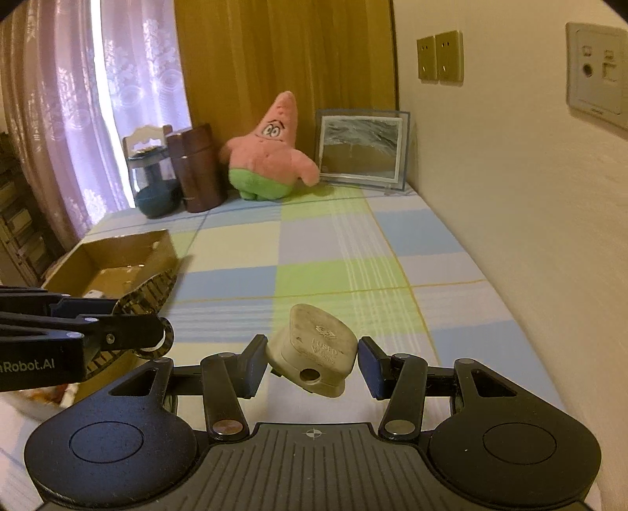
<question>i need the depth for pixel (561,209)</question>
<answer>20 centimeters</answer>
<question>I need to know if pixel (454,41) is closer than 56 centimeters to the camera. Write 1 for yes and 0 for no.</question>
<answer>1</answer>
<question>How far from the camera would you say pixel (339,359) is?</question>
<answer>12 centimeters</answer>
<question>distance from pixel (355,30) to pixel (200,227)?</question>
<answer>56 centimeters</answer>
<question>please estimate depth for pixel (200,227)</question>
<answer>57 centimeters</answer>
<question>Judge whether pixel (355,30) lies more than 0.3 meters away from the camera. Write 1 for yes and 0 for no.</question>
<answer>1</answer>
